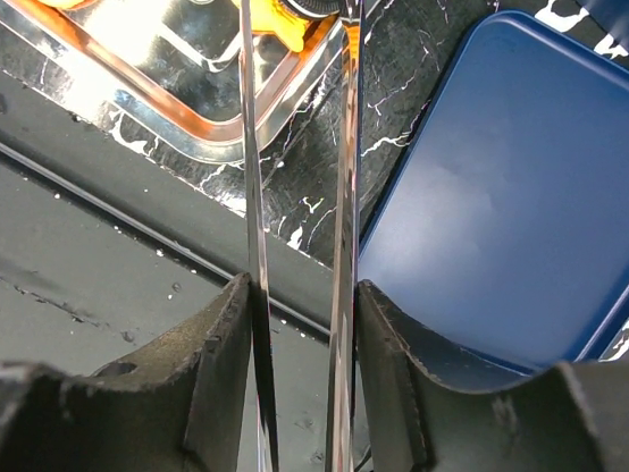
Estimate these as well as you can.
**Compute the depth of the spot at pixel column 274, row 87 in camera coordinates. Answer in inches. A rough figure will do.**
Roughly 9 inches.

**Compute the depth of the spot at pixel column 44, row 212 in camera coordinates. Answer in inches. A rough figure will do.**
Roughly 9 inches.

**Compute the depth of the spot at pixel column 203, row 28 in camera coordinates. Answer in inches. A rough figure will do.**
Roughly 9 inches.

